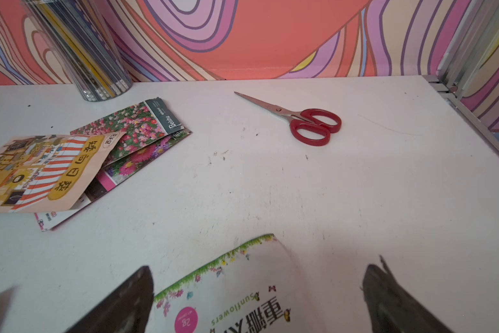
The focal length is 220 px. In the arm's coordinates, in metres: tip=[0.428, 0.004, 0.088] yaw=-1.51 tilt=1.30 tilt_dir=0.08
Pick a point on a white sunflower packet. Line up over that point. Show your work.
White sunflower packet: at (246, 295)
Where the gripper would land: (265, 321)
Error right in the picture ≈ -0.014 m
Error up in the picture ≈ 0.015 m
Picture right, in the arm's axes = (cos(yaw), sin(yaw)) = (cos(-1.51), sin(-1.51)) = (0.061, -0.998)
Picture up, in the arm's axes = (-sin(yaw), cos(yaw)) = (0.998, 0.061)
Move = error right * picture right + error up * picture up = -0.014 * (0.061, -0.998) + 0.015 * (0.998, 0.061) = (0.014, 0.015) m
Goal = tip + move = (0.428, 0.004) + (0.014, 0.015) = (0.442, 0.019) m
Length of the move = sqrt(0.014^2 + 0.015^2) = 0.021 m
Lined up before moving (within 0.02 m)? 0.021 >= 0.02, so no
